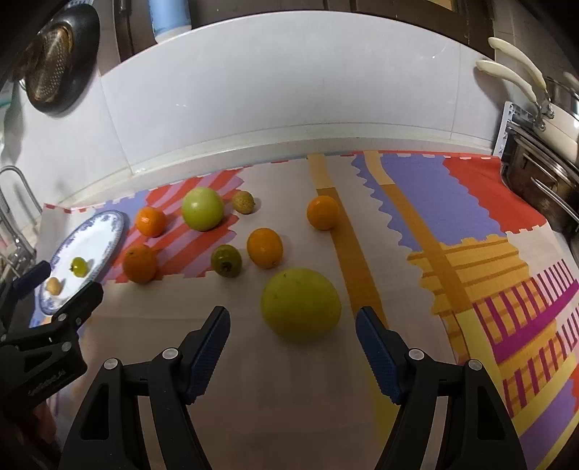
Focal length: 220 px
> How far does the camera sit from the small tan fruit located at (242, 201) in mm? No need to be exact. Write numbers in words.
Two hundred forty-one millimetres.
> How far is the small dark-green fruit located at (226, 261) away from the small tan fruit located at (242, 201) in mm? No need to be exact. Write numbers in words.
Ninety millimetres.
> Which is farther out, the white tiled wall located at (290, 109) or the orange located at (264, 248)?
The white tiled wall.
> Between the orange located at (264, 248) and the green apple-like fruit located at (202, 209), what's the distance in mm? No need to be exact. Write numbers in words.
Ninety-two millimetres.
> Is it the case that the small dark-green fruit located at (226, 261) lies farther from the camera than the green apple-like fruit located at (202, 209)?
No.
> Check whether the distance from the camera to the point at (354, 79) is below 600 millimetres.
Yes.
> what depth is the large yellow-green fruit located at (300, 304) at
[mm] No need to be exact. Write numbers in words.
One hundred twenty-three millimetres.
